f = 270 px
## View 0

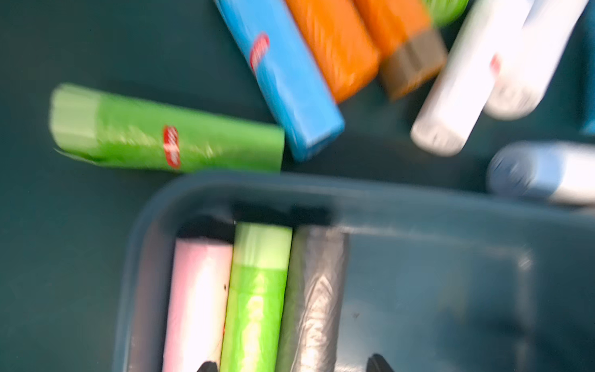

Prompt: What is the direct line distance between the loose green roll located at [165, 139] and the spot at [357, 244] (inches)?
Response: 6.5 in

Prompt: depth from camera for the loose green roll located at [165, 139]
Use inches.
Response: 6.9 in

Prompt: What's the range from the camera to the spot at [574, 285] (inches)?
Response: 8.7 in

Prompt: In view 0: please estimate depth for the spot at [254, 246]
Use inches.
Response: 7.1 in

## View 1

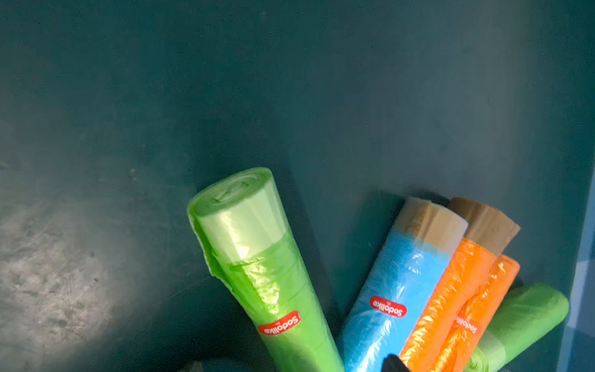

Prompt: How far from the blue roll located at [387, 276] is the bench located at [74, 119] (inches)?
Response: 7.7 in

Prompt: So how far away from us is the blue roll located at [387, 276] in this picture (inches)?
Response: 7.4 in

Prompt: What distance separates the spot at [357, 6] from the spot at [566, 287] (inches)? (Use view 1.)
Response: 19.6 in

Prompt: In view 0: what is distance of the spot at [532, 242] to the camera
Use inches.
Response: 9.3 in

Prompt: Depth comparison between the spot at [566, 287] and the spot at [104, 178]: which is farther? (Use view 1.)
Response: The spot at [566, 287]

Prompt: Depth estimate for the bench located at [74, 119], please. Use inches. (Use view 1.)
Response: 4.7 in

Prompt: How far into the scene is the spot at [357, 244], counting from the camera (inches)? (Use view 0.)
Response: 9.1 in

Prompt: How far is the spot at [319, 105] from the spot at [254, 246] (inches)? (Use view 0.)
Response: 4.0 in

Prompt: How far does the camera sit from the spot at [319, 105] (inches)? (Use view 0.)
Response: 7.7 in

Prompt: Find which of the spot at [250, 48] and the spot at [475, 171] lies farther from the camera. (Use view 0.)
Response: The spot at [475, 171]

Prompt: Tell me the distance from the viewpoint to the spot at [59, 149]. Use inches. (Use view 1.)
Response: 4.6 in

